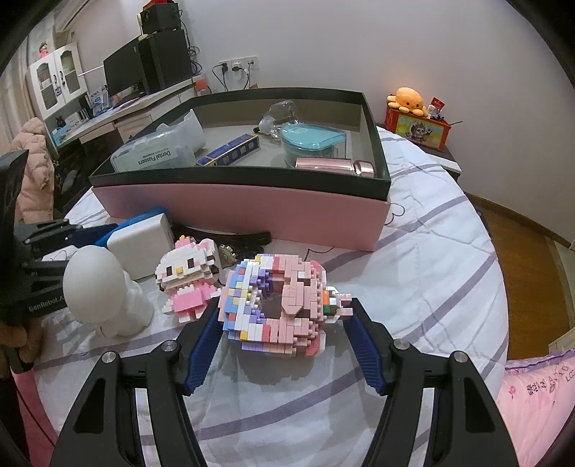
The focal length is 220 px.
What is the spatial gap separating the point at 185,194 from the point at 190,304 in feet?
0.26

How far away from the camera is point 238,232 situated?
0.548ft

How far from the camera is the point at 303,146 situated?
17.8 centimetres

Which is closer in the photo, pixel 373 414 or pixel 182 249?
pixel 373 414

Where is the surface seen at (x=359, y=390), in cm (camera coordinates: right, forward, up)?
(4.0, 9.3, -7.5)

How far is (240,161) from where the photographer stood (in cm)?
22.8

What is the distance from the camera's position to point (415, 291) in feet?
0.41

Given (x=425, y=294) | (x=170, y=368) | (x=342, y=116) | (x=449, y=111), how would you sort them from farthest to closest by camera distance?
(x=449, y=111)
(x=342, y=116)
(x=425, y=294)
(x=170, y=368)

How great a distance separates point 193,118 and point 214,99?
102 millimetres

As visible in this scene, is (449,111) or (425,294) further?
(449,111)

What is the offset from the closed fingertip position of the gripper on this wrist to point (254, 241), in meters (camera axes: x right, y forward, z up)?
(-0.021, 0.026, 0.040)

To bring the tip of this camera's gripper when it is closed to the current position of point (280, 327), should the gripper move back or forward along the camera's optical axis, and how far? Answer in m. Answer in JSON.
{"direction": "back", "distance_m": 0.040}

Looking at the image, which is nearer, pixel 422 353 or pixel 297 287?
pixel 422 353

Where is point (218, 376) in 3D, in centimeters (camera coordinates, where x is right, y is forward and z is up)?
(-3.6, 10.4, -7.2)

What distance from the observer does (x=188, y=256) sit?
12.8 cm

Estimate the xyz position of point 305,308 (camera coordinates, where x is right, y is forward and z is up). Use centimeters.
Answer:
(1.0, 9.4, -2.7)

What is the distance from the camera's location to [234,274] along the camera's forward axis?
10.5 centimetres

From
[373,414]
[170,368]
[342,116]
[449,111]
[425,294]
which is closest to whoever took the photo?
[170,368]

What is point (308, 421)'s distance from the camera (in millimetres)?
86

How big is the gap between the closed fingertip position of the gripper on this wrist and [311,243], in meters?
0.05

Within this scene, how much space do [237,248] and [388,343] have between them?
0.11 meters

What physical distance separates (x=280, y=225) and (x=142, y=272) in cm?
11.0

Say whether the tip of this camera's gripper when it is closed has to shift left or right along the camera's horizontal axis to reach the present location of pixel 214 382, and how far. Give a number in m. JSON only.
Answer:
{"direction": "left", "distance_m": 0.039}

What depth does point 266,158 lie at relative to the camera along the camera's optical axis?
22.8 cm

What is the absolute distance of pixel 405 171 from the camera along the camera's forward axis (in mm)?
204

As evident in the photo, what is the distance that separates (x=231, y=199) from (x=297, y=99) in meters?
0.23

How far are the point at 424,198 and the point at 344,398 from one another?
18.4cm
